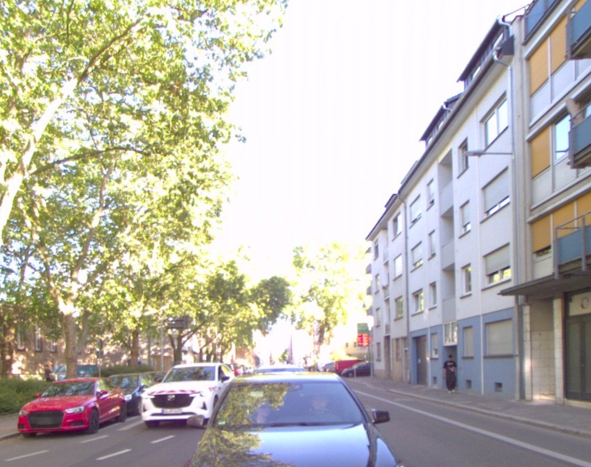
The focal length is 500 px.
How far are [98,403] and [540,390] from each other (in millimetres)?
14118

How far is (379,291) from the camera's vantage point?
42553 millimetres

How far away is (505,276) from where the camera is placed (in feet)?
71.3

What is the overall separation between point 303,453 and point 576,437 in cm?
894

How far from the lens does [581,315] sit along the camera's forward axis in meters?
14.7

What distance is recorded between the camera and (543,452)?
8.78 meters

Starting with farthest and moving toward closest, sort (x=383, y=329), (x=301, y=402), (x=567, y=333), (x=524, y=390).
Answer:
(x=383, y=329) > (x=524, y=390) > (x=567, y=333) > (x=301, y=402)

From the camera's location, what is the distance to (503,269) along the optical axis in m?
19.8

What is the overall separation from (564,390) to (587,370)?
45.8 inches

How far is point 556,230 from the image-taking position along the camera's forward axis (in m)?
16.5

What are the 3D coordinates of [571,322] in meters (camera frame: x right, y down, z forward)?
(8.12, 2.67, 15.06)

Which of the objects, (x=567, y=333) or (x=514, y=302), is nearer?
(x=567, y=333)

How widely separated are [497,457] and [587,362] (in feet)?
24.5

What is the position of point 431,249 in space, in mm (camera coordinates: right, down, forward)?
(7537, 1098, 29146)

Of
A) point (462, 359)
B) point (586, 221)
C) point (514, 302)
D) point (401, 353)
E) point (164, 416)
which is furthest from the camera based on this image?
point (401, 353)

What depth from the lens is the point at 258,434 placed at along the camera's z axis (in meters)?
5.33

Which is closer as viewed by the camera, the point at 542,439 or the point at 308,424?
the point at 308,424

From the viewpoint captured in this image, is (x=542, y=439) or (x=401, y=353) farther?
(x=401, y=353)

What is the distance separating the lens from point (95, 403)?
11909 mm

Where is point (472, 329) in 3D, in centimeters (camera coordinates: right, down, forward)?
(786, 431, 2237)

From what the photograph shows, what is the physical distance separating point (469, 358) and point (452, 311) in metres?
3.18

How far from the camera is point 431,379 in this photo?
1082 inches

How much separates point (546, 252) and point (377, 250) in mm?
26983
